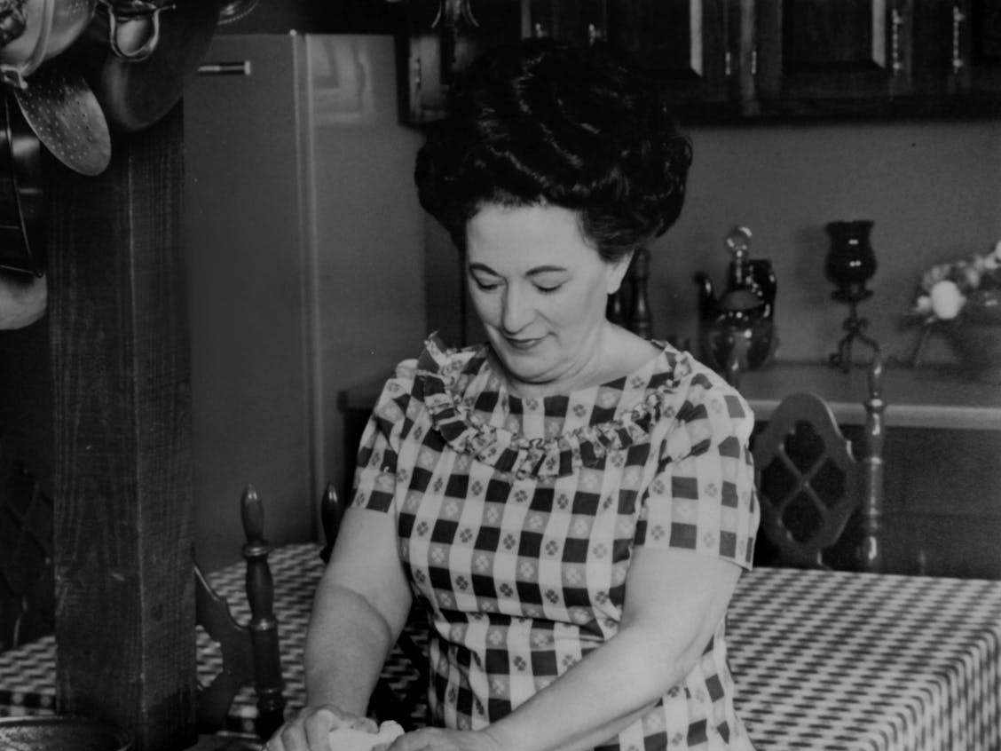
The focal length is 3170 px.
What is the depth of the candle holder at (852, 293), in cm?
638.7
